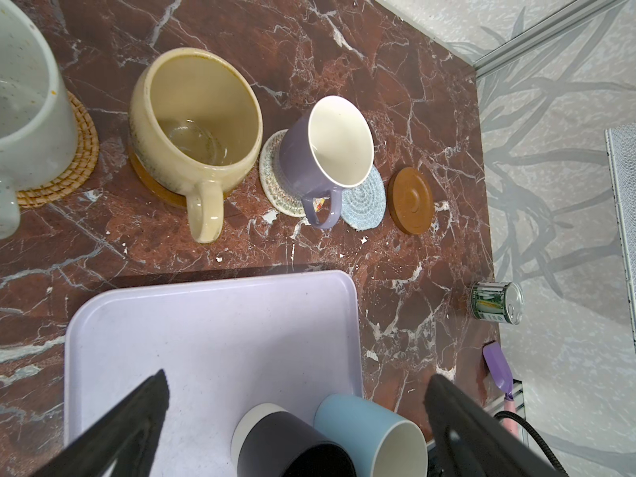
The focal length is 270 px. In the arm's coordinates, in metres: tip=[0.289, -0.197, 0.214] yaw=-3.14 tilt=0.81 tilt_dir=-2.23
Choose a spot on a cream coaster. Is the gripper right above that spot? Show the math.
Cream coaster: at (270, 179)
Where the gripper would land: (185, 318)
Gap right in the picture ≈ 0.088 m
Gap up in the picture ≈ 0.146 m
Picture right, in the arm's axes = (cos(yaw), sin(yaw)) = (cos(-3.14), sin(-3.14)) = (-1.000, -0.002)
Picture up, in the arm's axes = (-sin(yaw), cos(yaw)) = (0.002, -1.000)
Move = gap right × picture right + gap up × picture up = 0.088 × (-1.000, -0.002) + 0.146 × (0.002, -1.000) = (-0.088, -0.146) m
New position = tip + move = (0.289, -0.197) + (-0.088, -0.146) = (0.201, -0.343) m
Length of the move = √((-0.088)² + (-0.146)²) = 0.170 m
Lined up (within 0.02 m)? 0.170 ≥ 0.02, so no
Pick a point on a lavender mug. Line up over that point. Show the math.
Lavender mug: at (328, 148)
Where the gripper would land: (185, 318)
Gap right in the picture ≈ 0.156 m
Gap up in the picture ≈ 0.190 m
Picture right, in the arm's axes = (cos(yaw), sin(yaw)) = (cos(-3.14), sin(-3.14)) = (-1.000, -0.002)
Picture up, in the arm's axes = (-sin(yaw), cos(yaw)) = (0.002, -1.000)
Move = gap right × picture right + gap up × picture up = 0.156 × (-1.000, -0.002) + 0.190 × (0.002, -1.000) = (-0.156, -0.190) m
New position = tip + move = (0.289, -0.197) + (-0.156, -0.190) = (0.133, -0.387) m
Length of the move = √((-0.156)² + (-0.190)²) = 0.246 m
Lined up before moving (within 0.02 m)? 0.246 ≥ 0.02, so no
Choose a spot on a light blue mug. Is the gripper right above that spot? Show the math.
Light blue mug: at (365, 434)
Where the gripper would land: (185, 318)
Gap right in the picture ≈ 0.153 m
Gap up in the picture ≈ -0.104 m
Picture right, in the arm's axes = (cos(yaw), sin(yaw)) = (cos(-3.14), sin(-3.14)) = (-1.000, -0.002)
Picture up, in the arm's axes = (-sin(yaw), cos(yaw)) = (0.002, -1.000)
Move = gap right × picture right + gap up × picture up = 0.153 × (-1.000, -0.002) + (-0.104) × (0.002, -1.000) = (-0.153, 0.104) m
New position = tip + move = (0.289, -0.197) + (-0.153, 0.104) = (0.136, -0.093) m
Length of the move = √((-0.153)² + 0.104²) = 0.185 m
Lined up (within 0.02 m)? 0.185 ≥ 0.02, so no
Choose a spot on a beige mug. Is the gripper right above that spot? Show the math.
Beige mug: at (196, 124)
Where the gripper would land: (185, 318)
Gap right in the picture ≈ -0.001 m
Gap up in the picture ≈ 0.181 m
Picture right, in the arm's axes = (cos(yaw), sin(yaw)) = (cos(-3.14), sin(-3.14)) = (-1.000, -0.002)
Picture up, in the arm's axes = (-sin(yaw), cos(yaw)) = (0.002, -1.000)
Move = gap right × picture right + gap up × picture up = -0.001 × (-1.000, -0.002) + 0.181 × (0.002, -1.000) = (0.001, -0.181) m
New position = tip + move = (0.289, -0.197) + (0.001, -0.181) = (0.290, -0.378) m
Length of the move = √(0.001² + (-0.181)²) = 0.181 m
Lined up (within 0.02 m)? 0.181 ≥ 0.02, so no
